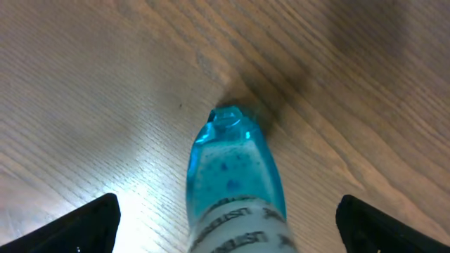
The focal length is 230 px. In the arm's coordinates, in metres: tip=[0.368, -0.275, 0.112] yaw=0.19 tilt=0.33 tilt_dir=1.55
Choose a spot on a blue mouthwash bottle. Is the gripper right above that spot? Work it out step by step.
Blue mouthwash bottle: at (235, 175)
Going straight down, the gripper lands at: (219, 170)
Gap right in the image ≈ 0.010 m
Gap up in the image ≈ -0.002 m
Image right, in the arm's axes = (cos(yaw), sin(yaw)) = (cos(0.19), sin(0.19)) = (0.982, 0.189)
Image up, in the arm's axes = (-sin(yaw), cos(yaw)) = (-0.189, 0.982)
Move = gap right × image right + gap up × image up = 0.010 × (0.982, 0.189) + (-0.002) × (-0.189, 0.982) = (0.010, 0.000) m
Target = tip + move = (0.368, -0.275) + (0.010, 0.000) = (0.378, -0.275) m
Length of the move = √(0.010² + 0.000²) = 0.010 m
Lined up (within 0.02 m)? 0.010 < 0.02, so yes
